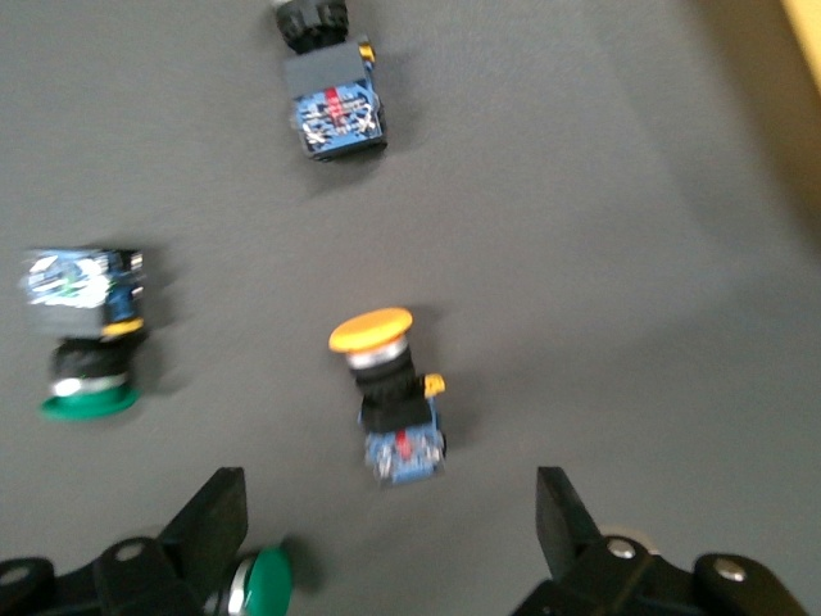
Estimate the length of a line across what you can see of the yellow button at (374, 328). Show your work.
Real size ≈ 3.9 cm
Edge pixels: (328, 344), (411, 317)
Size in the image = √((411 − 328)² + (344 − 317)²) = 87 px
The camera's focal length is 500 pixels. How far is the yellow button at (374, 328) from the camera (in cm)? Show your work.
Depth = focal length × real size / size in the image = 500 × 3.9 / 87 = 22.4 cm
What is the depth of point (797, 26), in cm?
21.5
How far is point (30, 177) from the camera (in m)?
0.236
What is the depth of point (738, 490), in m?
0.261
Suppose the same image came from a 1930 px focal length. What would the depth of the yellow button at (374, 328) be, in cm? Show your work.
Depth = focal length × real size / size in the image = 1930 × 3.9 / 87 = 86.5 cm
